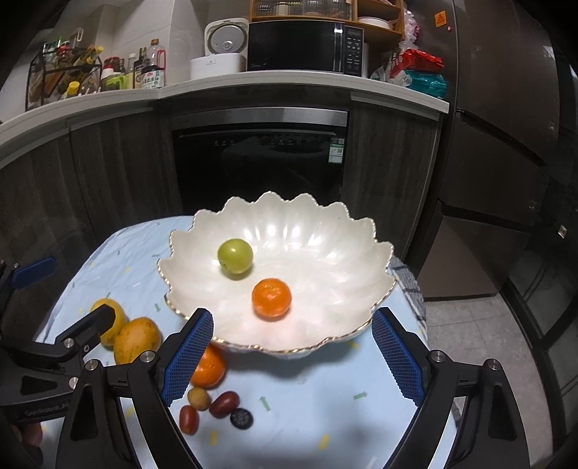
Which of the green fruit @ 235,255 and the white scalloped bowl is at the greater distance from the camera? the white scalloped bowl
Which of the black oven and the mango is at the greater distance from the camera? the black oven
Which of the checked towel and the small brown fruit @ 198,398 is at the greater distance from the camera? the checked towel
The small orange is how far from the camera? 231 millimetres
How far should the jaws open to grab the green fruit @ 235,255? 48 millimetres
